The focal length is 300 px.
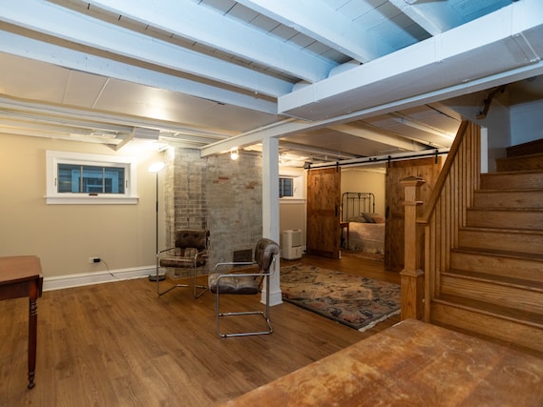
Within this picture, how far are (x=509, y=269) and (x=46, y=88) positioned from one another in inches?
152

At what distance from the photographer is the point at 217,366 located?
2368 millimetres

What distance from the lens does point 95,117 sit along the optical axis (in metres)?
3.13

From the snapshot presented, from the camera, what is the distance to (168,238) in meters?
4.96

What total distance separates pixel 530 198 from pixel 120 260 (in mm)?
5231

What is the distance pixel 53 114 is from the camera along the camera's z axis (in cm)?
302

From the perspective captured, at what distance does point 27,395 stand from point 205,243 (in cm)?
262

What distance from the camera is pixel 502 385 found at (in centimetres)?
97

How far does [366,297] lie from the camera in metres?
4.01

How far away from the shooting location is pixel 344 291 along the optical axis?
4300 mm

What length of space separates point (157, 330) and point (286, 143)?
318 centimetres

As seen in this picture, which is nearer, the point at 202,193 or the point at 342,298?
the point at 342,298

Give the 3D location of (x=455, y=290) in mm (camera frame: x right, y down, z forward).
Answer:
(1525, 722, 2578)

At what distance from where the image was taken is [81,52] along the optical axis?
1.97m

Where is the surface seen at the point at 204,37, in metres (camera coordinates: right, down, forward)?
(-0.38, -0.94, 1.69)

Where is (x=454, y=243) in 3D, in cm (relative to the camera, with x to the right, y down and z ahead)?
(169, 37, 288)

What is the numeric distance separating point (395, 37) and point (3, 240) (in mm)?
5036

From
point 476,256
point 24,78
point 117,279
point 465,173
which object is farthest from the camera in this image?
point 117,279

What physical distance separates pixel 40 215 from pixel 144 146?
1739 mm

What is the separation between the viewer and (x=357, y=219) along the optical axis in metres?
8.62

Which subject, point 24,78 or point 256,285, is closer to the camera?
point 24,78

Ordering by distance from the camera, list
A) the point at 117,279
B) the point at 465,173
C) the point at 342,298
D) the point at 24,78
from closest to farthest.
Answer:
the point at 24,78, the point at 465,173, the point at 342,298, the point at 117,279

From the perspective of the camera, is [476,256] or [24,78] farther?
[476,256]
